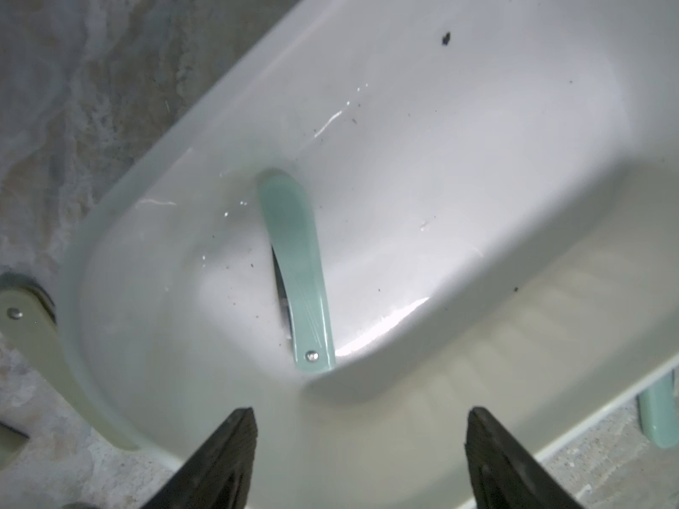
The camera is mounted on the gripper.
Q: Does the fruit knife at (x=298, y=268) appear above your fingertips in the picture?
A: Yes.
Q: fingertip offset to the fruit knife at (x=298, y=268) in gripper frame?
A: Left 2.7 cm, up 2.7 cm, forward 5.1 cm.
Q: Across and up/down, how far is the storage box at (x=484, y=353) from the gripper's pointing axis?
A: Right 7.5 cm, down 3.4 cm.
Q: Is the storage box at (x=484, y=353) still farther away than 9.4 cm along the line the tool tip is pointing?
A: No.
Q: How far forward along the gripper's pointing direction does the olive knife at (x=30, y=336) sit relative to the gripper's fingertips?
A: 5.0 cm.
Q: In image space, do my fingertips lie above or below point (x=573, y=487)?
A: Above.
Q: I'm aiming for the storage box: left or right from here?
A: Right.
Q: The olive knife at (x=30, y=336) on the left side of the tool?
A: Yes.
